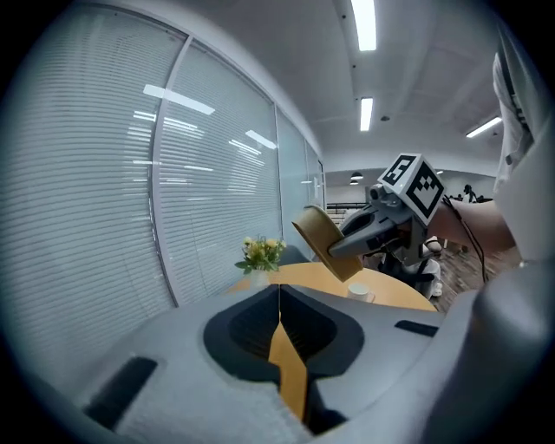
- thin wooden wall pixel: Can't see any thin wooden wall
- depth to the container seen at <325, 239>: 19.1 centimetres
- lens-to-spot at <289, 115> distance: 153.0 centimetres
